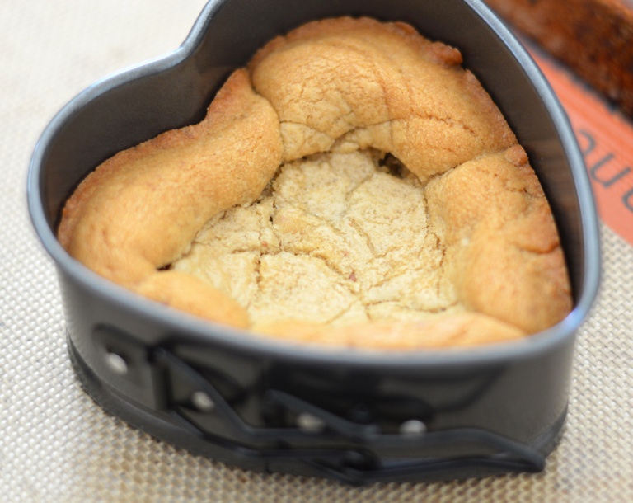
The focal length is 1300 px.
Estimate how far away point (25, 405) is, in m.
0.263
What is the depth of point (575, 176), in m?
0.242
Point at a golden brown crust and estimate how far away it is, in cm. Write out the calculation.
Position in the image: (339, 116)
Opposite edges: (96, 170), (541, 190)
Apparent span = √((541 - 96)² + (190 - 170)²) = 445 px
Physical span ≈ 9.0 cm
Distance from the camera = focal length · physical span / apparent span = 1300 · 9.0 / 445 = 26.3 cm
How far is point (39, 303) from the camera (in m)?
0.281
